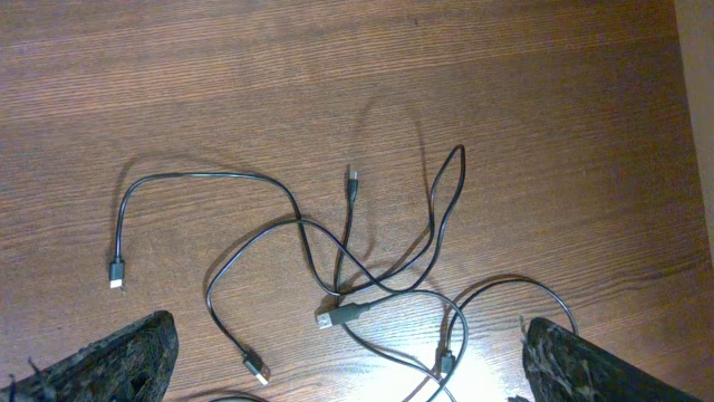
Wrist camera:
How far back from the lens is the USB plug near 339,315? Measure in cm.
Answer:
Depth: 32.6 centimeters.
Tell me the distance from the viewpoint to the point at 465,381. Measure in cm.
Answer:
35.7 centimeters or so.
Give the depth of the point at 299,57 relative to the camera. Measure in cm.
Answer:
33.1 centimeters or so.
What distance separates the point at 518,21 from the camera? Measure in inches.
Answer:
Around 14.7 inches.
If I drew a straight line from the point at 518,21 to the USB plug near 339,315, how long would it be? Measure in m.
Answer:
My estimate is 0.346 meters.
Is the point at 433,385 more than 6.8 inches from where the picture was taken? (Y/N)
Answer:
Y.
